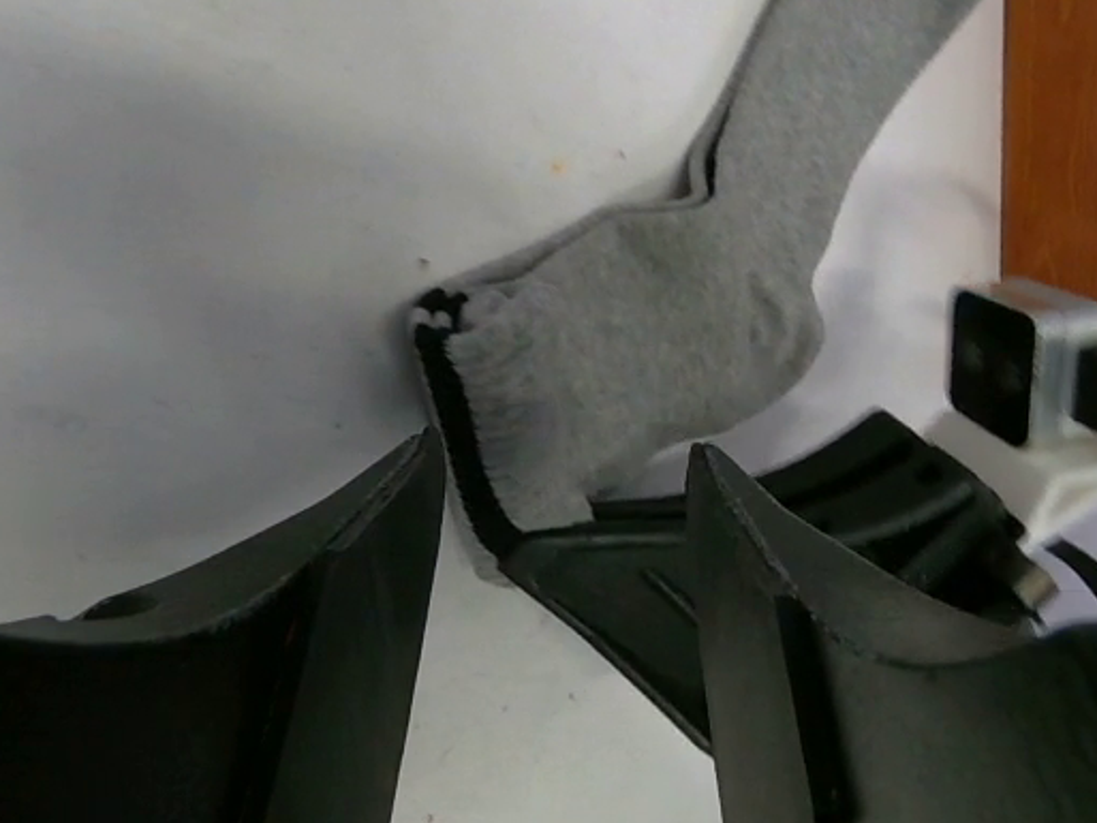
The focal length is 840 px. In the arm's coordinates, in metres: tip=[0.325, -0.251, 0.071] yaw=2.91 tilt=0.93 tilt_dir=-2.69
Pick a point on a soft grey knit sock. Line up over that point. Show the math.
Soft grey knit sock: at (646, 330)
Spot straight below the gripper: (384, 372)
Gap right in the picture ≈ 0.081 m
Gap up in the picture ≈ -0.007 m (measured parallel to the ground, though from here the point appears above the landing spot)
Picture right, in the arm's axes = (cos(yaw), sin(yaw)) = (cos(2.91), sin(2.91)) = (-0.973, 0.230)
Picture up, in the arm's axes = (-sin(yaw), cos(yaw)) = (-0.230, -0.973)
Move = gap right × picture right + gap up × picture up = 0.081 × (-0.973, 0.230) + (-0.007) × (-0.230, -0.973) = (-0.077, 0.025) m
New position = tip + move = (0.325, -0.251) + (-0.077, 0.025) = (0.248, -0.226) m
Distance to move = √((-0.077)² + 0.025²) = 0.081 m
Lined up before moving (within 0.02 m)? 0.081 ≥ 0.02, so no
